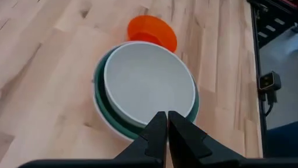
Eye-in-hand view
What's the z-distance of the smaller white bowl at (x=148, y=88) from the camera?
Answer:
0.301 metres
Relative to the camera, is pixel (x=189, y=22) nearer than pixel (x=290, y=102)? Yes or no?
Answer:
Yes
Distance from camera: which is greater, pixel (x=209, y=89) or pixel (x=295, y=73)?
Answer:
Pixel (x=295, y=73)
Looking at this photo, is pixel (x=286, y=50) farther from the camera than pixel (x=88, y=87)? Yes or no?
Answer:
Yes
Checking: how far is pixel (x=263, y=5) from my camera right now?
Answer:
0.766 metres
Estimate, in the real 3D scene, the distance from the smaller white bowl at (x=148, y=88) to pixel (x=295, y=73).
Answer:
2.899 metres
